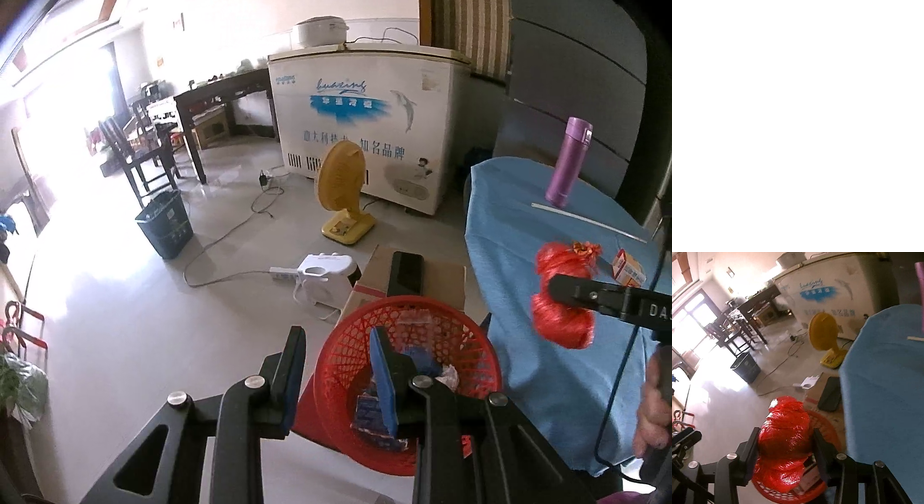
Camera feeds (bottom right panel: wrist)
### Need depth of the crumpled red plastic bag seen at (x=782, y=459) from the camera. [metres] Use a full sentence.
The distance from the camera to the crumpled red plastic bag seen at (x=782, y=459) is 0.087 m.

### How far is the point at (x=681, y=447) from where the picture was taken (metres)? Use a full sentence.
The depth of the point at (x=681, y=447) is 0.117 m.

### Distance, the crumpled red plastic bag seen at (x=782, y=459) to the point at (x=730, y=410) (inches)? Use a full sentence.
Measured in 3D, the distance from the crumpled red plastic bag seen at (x=782, y=459) to the point at (x=730, y=410) is 62.4 in.

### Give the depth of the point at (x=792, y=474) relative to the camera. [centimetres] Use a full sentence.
The point at (x=792, y=474) lies at roughly 9.0 cm from the camera.

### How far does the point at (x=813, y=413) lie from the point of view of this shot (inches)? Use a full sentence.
From the viewpoint of this photo, the point at (x=813, y=413) is 12.3 in away.

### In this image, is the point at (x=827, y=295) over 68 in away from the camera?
No

